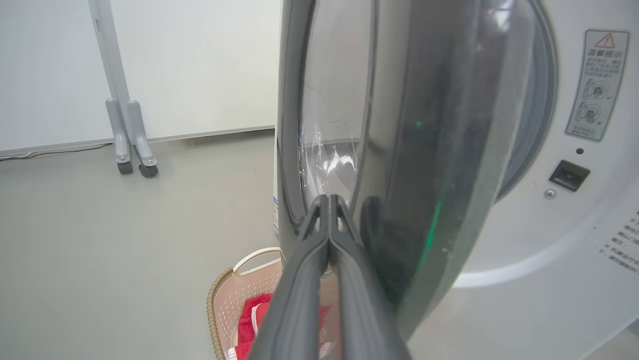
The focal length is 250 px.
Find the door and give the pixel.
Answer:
(400, 149)

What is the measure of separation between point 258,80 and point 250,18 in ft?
0.667

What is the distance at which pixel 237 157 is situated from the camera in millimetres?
1097

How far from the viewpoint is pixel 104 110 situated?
780mm

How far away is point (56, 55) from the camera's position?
2.194 ft

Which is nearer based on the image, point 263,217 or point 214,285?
point 214,285

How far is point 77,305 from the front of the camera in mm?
470

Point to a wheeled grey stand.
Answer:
(124, 143)

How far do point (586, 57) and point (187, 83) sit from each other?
39.33 inches

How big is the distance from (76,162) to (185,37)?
644 mm

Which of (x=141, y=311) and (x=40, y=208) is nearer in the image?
(x=141, y=311)

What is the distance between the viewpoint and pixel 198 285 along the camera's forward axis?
548 millimetres

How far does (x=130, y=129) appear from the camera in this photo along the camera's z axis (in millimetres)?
810

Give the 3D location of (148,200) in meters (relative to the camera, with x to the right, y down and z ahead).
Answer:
(-0.546, 0.003, 0.784)

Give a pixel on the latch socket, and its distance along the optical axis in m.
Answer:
(569,175), 0.183 m

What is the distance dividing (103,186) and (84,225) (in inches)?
8.55

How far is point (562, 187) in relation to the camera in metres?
0.188

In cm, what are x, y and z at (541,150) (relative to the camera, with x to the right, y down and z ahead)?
(18.3, -4.0, 19.4)

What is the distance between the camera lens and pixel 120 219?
696 mm

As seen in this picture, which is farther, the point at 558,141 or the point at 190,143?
the point at 190,143
